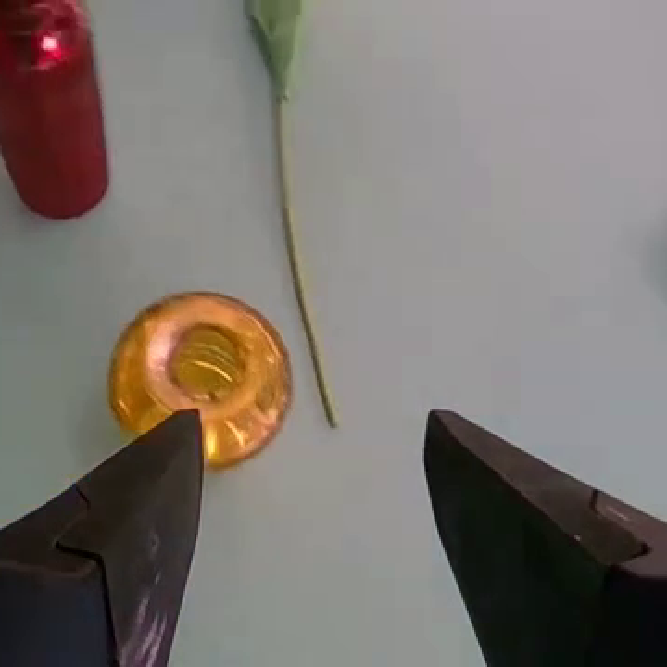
Which half of a non-mirrored copy of this photo contains the red vase, right or left? Return JSON.
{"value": "left"}
Which way must the camera pan, right or left, for the red vase to arrive at the middle of the frame? Return JSON.
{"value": "left"}
